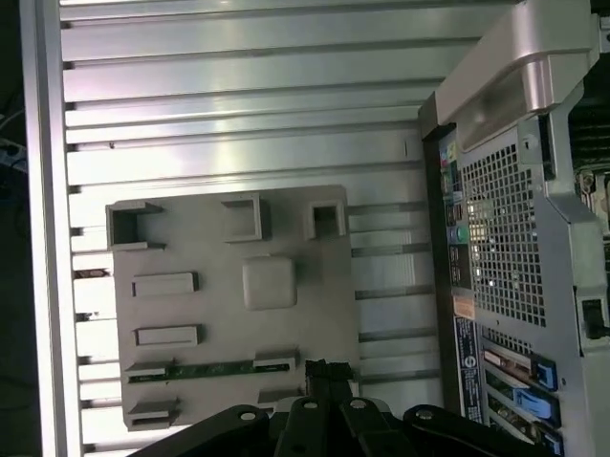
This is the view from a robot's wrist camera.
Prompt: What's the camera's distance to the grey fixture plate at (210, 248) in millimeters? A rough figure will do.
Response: 345

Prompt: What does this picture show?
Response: A grey plate with raised holders sits on a ribbed metal surface, with a silver computer case to its right and a dark gripper at the bottom edge.

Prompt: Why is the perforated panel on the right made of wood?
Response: It isn't wood; the perforated panel looks like silver metal.

